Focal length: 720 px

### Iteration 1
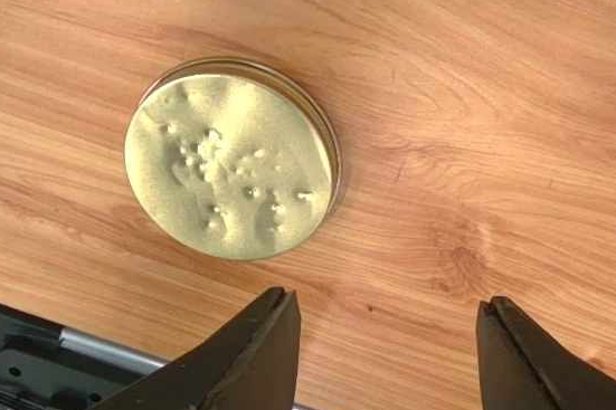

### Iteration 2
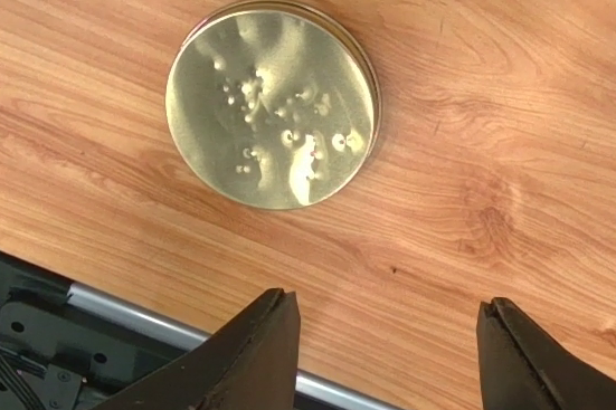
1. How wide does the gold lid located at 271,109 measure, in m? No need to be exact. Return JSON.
{"estimate_m": 0.08}
